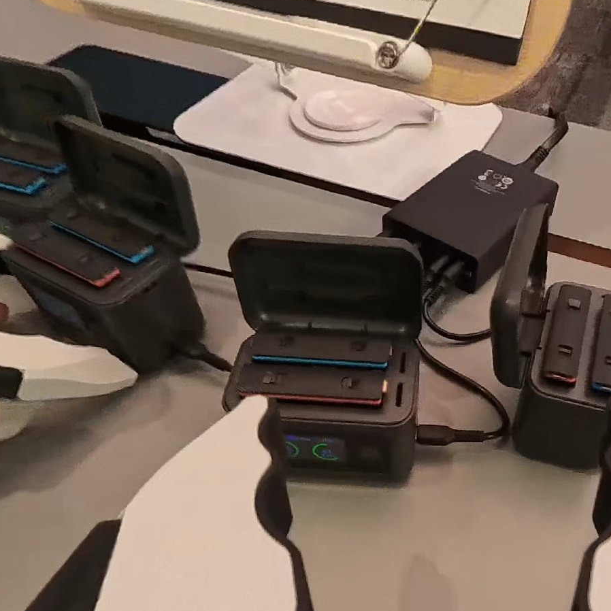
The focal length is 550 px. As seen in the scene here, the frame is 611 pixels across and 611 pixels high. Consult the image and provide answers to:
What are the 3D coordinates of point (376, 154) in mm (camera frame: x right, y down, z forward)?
(60, -106, 445)

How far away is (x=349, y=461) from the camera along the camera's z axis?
0.739 feet

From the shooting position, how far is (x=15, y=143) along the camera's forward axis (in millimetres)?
381

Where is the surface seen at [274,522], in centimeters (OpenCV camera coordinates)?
(-0.5, 4.0, 9.7)

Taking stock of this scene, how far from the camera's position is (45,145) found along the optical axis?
1.266 feet

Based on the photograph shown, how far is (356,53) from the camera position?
0.308 metres

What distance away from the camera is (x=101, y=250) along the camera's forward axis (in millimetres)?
301

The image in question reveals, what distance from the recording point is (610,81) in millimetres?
2082

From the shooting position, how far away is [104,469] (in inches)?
10.62

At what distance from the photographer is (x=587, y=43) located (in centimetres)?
235.5

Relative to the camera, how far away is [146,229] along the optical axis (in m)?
0.312

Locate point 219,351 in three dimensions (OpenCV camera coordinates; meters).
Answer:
(-0.042, 0.029, 0.316)
